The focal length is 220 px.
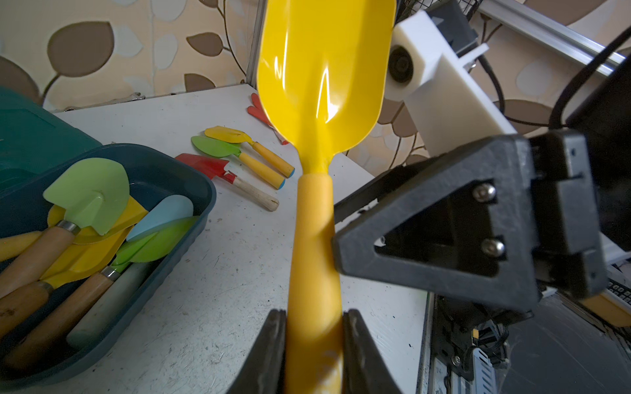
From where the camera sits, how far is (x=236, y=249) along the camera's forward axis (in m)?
0.340

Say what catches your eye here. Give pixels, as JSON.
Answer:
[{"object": "storage box", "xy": [201, 204]}]

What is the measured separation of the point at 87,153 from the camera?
277mm

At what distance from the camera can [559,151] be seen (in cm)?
8.6

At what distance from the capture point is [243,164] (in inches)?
18.59

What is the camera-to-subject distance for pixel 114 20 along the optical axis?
0.400 m

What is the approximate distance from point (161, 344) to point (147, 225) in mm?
139

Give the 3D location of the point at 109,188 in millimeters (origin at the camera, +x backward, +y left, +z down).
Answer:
(-284, 265, -9)

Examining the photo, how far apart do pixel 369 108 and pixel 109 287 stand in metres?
0.293

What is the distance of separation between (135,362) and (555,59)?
799 millimetres

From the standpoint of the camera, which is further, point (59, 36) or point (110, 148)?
point (59, 36)

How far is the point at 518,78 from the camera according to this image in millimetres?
469

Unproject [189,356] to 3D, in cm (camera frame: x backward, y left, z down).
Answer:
(-24.0, 13.7, 16.4)

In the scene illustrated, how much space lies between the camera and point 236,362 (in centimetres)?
25.2

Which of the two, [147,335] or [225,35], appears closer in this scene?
[147,335]

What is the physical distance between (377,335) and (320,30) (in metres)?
0.371

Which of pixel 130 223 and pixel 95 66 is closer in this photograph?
pixel 130 223

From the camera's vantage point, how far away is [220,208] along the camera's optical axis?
377mm
